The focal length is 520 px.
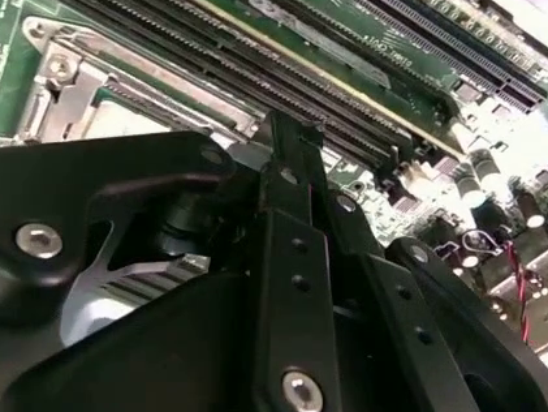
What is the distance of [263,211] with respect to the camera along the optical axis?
0.328 ft

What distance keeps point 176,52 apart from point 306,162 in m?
0.060

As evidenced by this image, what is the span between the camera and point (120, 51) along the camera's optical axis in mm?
163

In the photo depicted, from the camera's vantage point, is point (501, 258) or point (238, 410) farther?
point (501, 258)

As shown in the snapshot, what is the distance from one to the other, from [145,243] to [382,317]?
0.158ft

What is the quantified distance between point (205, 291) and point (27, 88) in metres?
0.132

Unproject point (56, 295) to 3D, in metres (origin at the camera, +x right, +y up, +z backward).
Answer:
(-0.030, -0.012, -0.070)

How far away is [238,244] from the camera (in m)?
0.105

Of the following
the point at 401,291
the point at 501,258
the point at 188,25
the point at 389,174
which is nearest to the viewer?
the point at 401,291

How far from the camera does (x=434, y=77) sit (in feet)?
0.548

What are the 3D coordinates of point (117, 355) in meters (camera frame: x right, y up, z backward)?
(-0.020, -0.019, -0.066)

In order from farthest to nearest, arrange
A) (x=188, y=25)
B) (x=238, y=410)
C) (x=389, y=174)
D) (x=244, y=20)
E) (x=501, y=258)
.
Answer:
(x=501, y=258) → (x=389, y=174) → (x=188, y=25) → (x=244, y=20) → (x=238, y=410)

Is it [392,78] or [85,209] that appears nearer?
[85,209]

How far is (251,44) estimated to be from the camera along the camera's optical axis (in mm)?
162

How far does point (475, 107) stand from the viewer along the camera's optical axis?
173 millimetres

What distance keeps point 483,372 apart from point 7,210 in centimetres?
8.8

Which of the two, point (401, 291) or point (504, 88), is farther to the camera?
point (504, 88)

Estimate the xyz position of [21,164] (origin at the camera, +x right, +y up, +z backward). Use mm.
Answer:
(-41, 7, -81)

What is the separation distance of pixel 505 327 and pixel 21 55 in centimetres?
16.4

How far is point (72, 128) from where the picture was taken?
0.178 meters

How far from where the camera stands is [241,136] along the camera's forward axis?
0.598 ft

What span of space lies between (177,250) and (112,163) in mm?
25

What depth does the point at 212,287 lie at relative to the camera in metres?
0.085
